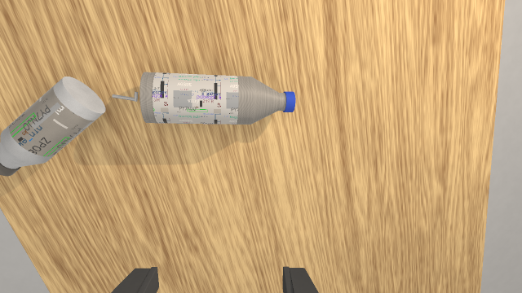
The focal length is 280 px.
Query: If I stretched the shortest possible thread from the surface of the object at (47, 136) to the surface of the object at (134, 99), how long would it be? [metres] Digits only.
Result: 0.014
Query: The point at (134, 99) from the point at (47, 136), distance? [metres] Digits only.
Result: 0.114
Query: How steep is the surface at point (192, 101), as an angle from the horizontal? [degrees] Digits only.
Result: 4
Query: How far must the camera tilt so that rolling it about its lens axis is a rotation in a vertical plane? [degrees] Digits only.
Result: 70
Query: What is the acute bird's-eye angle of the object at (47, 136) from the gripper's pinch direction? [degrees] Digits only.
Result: 39
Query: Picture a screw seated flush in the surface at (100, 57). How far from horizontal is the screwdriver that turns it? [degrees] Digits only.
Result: 90
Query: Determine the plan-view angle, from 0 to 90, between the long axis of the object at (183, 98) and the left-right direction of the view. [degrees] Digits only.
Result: 3
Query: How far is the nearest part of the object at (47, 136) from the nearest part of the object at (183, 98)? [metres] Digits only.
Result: 0.056
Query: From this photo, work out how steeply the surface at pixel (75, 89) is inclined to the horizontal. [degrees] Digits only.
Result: 90
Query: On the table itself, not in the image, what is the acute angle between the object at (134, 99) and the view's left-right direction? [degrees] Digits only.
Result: 11
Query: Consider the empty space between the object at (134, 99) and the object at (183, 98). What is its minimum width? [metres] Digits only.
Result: 0.018
